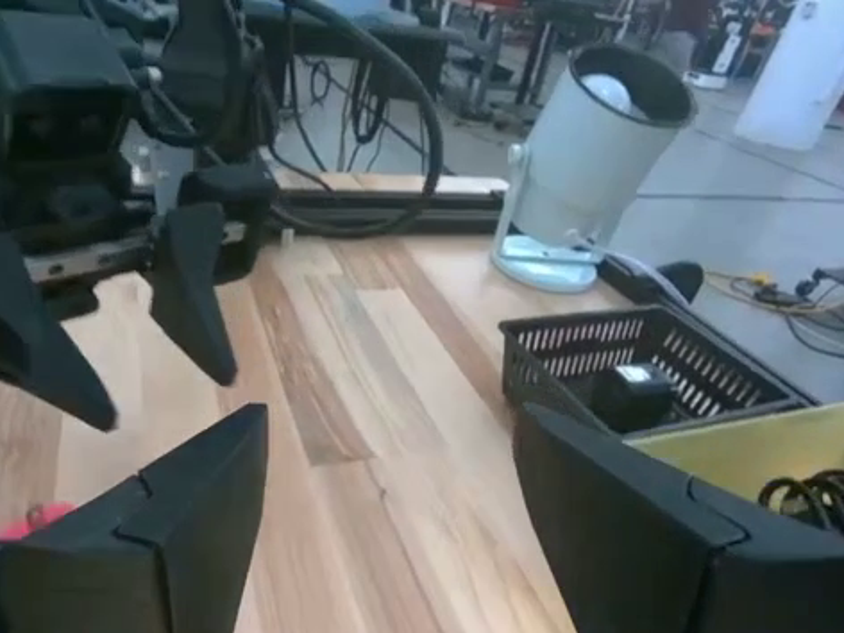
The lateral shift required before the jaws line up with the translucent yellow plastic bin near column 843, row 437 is 294 mm to the right.
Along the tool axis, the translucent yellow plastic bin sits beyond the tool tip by 208 mm.
